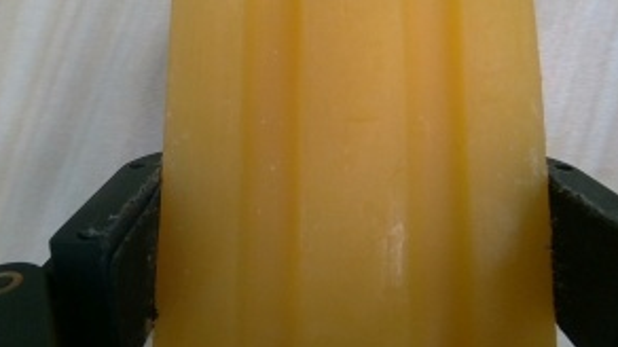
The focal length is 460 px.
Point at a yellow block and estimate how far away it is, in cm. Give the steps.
Location: (354, 282)
Opposite edges: (164, 174), (544, 174)
Size in the image = 544 - 164 = 380 px
Physical size ≈ 6.5 cm
Depth = focal length × physical size / size in the image = 460 × 6.5 / 380 = 7.9 cm
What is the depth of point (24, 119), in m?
0.124
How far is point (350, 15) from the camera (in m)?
0.079
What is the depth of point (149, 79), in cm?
12.4
